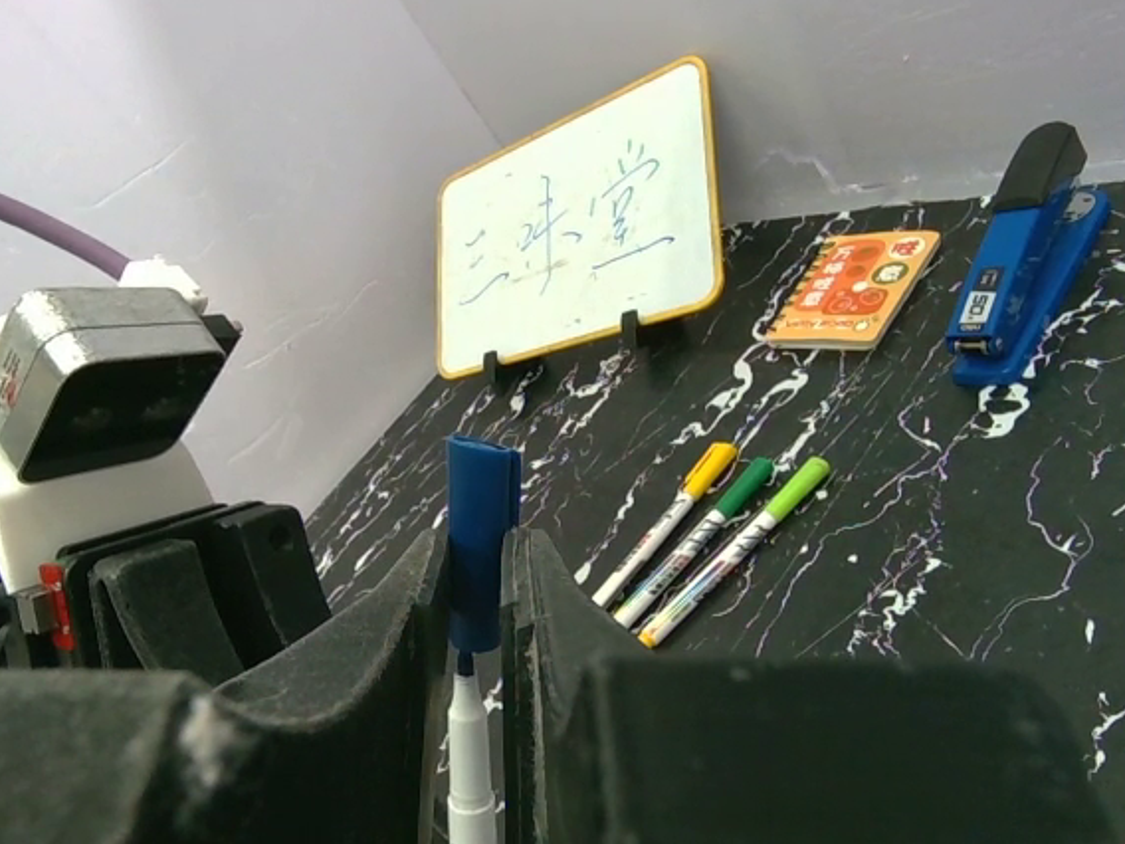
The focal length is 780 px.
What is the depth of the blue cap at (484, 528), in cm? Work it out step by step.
Physical span ≈ 3.9 cm
Opposite edges: (484, 440), (484, 650)
Apparent span = 650 - 440 = 210 px
Distance = focal length · physical span / apparent span = 780 · 3.9 / 210 = 14.5 cm
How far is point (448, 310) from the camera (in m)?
0.755
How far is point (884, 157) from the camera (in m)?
0.564
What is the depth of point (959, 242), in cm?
49.1
